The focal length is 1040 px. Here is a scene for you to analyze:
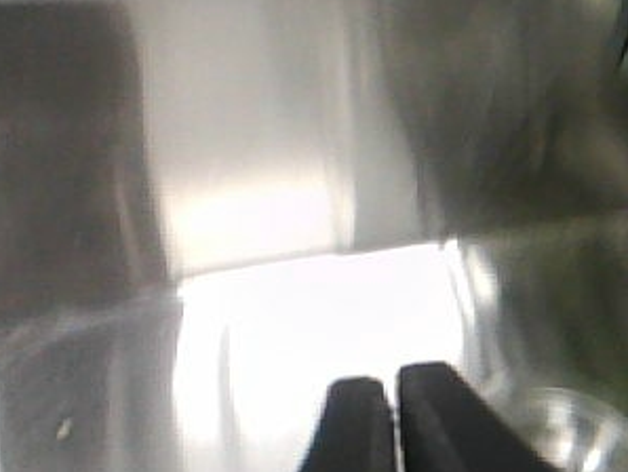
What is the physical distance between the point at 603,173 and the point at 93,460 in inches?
13.05

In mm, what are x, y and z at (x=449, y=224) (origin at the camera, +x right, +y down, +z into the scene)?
(78, -6, 598)

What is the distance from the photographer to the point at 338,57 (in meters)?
0.486

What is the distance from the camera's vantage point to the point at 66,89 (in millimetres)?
444

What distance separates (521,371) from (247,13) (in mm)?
251

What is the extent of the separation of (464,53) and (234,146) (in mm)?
123

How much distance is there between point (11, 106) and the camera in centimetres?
44.0

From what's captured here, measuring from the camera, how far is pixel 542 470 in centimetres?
8.8

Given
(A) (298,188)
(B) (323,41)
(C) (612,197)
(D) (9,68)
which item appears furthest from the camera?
(C) (612,197)

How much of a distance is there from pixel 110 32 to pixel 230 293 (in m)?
0.173

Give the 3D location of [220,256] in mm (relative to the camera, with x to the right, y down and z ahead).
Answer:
(-50, 11, 550)

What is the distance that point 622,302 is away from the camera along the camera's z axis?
2.015 ft

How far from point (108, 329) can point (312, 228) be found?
0.400 ft

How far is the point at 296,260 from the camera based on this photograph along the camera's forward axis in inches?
22.64

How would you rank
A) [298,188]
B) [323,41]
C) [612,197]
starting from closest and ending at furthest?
[323,41] → [298,188] → [612,197]

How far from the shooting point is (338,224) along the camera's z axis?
0.567 meters

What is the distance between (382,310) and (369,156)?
0.089m

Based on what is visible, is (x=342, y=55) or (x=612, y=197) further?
(x=612, y=197)

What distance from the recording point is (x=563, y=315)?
0.599 metres

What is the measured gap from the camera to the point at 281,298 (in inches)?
22.06

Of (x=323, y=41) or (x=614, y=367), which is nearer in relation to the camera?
(x=323, y=41)

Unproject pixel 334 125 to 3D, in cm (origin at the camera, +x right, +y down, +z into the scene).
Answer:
(1.0, -5.5, 51.6)

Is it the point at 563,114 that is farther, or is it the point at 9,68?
the point at 563,114
